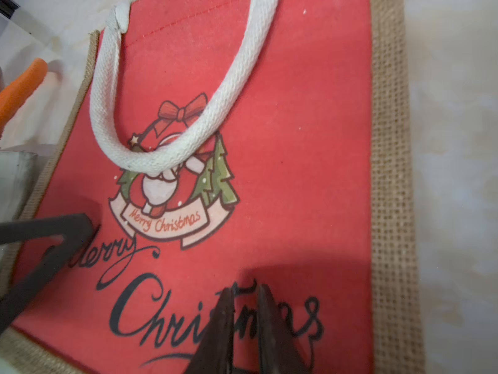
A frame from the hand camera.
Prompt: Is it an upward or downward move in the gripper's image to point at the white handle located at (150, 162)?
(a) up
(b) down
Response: (a)

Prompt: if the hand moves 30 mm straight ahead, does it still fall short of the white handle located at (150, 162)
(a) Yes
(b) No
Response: (a)

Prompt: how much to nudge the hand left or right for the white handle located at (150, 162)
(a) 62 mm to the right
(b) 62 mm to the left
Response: (b)

